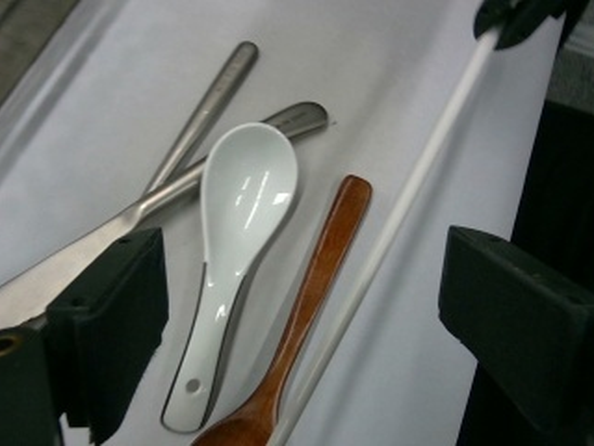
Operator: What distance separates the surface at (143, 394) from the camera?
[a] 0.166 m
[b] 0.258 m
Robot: a
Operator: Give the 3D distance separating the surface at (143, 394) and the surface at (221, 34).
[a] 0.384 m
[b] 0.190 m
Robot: b
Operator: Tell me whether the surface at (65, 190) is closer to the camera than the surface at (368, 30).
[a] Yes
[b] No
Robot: a
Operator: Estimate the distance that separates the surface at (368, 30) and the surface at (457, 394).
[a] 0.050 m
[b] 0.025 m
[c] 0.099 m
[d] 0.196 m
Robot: d
